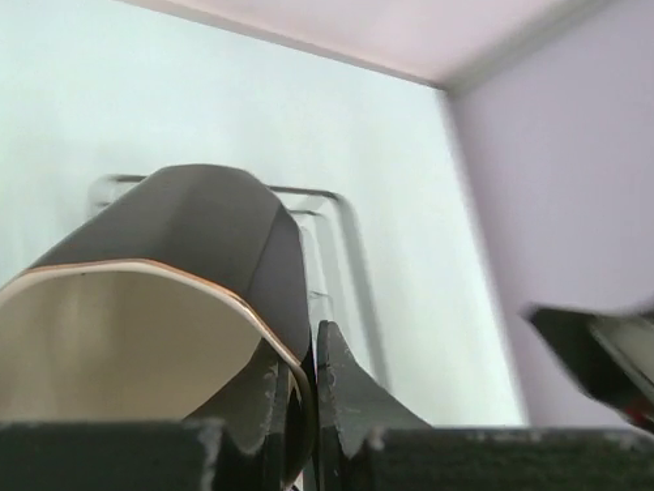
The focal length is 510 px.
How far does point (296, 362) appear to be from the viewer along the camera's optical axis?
4.16 inches

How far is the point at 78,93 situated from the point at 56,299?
1.418 ft

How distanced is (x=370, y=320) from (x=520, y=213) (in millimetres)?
398

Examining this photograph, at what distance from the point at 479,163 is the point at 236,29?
0.505m

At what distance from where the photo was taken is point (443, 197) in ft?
2.668

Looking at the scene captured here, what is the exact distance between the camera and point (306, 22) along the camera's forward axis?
2.257 feet

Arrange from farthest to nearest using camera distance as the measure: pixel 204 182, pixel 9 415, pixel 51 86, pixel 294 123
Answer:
pixel 294 123 → pixel 51 86 → pixel 204 182 → pixel 9 415

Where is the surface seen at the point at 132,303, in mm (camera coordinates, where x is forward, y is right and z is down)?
(154, -60, 18)

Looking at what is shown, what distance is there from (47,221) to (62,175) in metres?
0.047

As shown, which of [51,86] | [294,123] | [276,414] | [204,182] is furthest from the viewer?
[294,123]

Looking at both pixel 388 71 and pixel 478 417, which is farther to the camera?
pixel 388 71

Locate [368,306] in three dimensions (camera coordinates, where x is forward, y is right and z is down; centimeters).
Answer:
(64.8, 5.3, 7.8)

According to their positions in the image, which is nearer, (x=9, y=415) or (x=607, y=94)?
(x=9, y=415)

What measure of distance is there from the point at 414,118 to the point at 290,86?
239mm

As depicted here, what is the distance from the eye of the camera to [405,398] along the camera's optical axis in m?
0.644

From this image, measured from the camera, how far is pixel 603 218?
78.6 centimetres

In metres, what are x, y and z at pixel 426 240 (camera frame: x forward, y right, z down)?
(0.757, 0.145, -0.006)

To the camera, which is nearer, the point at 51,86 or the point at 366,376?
the point at 366,376

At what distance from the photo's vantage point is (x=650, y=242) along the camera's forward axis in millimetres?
737

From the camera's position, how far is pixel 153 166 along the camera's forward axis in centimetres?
51.9

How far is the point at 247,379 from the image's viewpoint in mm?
97

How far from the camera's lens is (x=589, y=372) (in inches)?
14.33

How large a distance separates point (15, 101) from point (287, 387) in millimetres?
478
